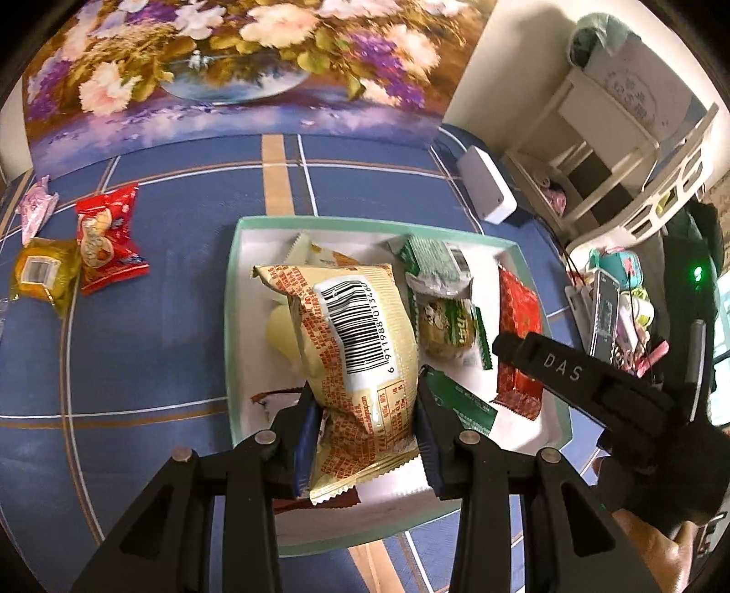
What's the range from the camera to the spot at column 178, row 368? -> The depth of the spot at column 178, row 368 is 163 mm.
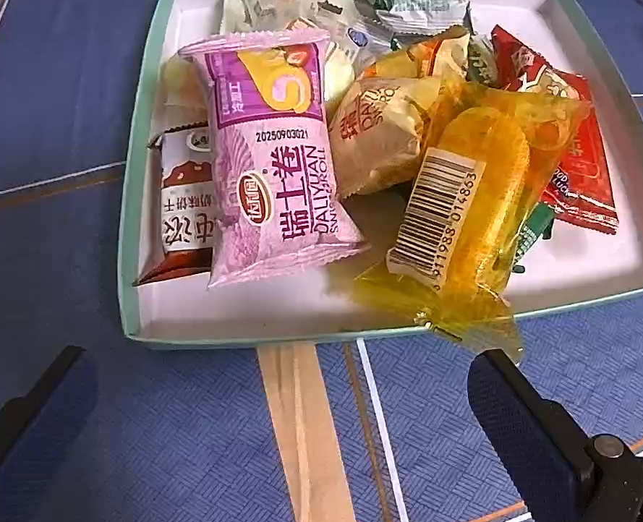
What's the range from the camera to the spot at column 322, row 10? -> The depth of the spot at column 322, row 10 is 238 mm.
